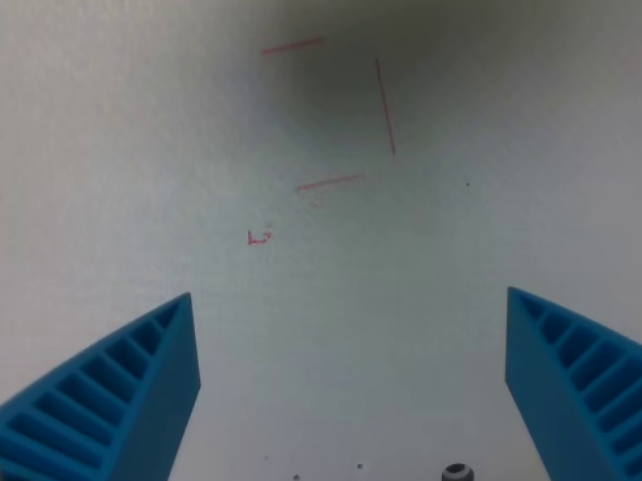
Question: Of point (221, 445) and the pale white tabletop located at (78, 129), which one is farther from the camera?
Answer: point (221, 445)

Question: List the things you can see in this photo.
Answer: Two blue gripper fingers, a pale surface with red marks, a small dark round object

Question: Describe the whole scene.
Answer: The view looks down on a pale greyish-white surface that has several thin red lines and a small red scribble on it. Two blue ribbed gripper fingers reach in from the lower left and lower right corners. A small black and white round object sits at the bottom edge, and a soft shadow falls across the top.

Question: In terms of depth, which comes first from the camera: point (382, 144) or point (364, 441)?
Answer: point (382, 144)

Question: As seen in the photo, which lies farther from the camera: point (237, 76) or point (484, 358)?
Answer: point (484, 358)

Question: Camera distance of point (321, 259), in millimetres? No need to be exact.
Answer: 306

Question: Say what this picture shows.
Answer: A gripper with two blue ribbed fingers is held over a mostly bare, pale surface with a few red marks on it.

